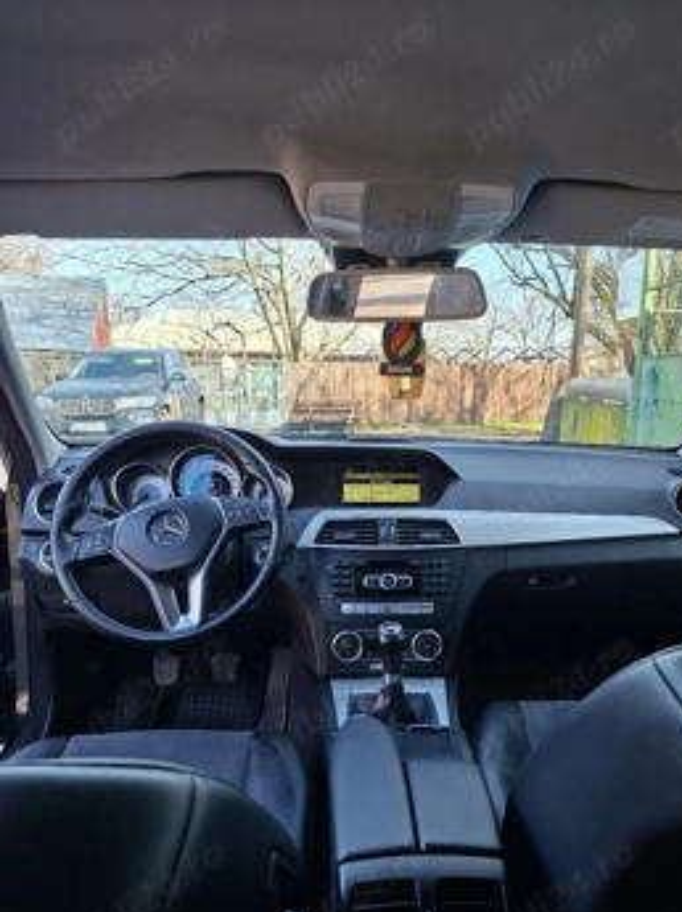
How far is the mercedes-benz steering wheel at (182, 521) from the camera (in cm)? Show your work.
Edge pixels: (49, 533), (286, 533)
Real span ≈ 39.4 cm
Span in pixels = 286 - 49 = 237 px
Focal length ≈ 700 px
Depth = focal length × real span / span in pixels = 700 × 39.4 / 237 = 116.4 cm
